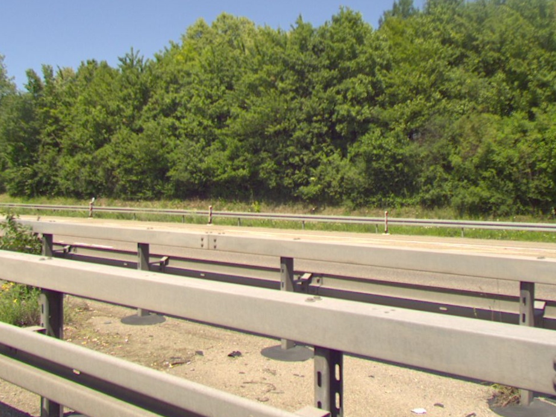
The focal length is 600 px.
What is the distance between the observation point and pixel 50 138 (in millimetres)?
48422

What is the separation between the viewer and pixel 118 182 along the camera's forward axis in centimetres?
4454

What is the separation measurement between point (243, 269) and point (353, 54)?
26438 mm

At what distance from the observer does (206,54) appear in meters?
46.5

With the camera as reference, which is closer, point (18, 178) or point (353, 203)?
point (353, 203)

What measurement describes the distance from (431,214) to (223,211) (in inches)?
522

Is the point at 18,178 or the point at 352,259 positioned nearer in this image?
the point at 352,259

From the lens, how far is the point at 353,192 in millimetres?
34813

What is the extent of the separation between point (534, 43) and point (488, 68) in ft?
17.2

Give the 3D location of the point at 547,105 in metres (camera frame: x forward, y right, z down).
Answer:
(31.05, 13.55, -5.10)

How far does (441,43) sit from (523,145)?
1137 cm

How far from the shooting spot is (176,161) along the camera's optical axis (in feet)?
135

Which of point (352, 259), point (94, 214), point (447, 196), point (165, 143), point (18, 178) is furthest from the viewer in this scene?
point (18, 178)

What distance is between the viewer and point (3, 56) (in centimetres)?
5782

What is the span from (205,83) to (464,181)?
18.3m

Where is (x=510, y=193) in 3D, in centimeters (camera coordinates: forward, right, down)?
(3085, 1153, -77)

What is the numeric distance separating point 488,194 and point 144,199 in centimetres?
2372

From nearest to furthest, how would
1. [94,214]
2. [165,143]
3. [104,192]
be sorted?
1. [94,214]
2. [165,143]
3. [104,192]

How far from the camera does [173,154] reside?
138ft

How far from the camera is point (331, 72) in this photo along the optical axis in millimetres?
36615

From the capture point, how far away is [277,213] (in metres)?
37.0

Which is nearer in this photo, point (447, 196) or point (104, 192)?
point (447, 196)

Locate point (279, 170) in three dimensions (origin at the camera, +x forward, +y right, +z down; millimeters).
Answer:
(36863, 79, -2304)
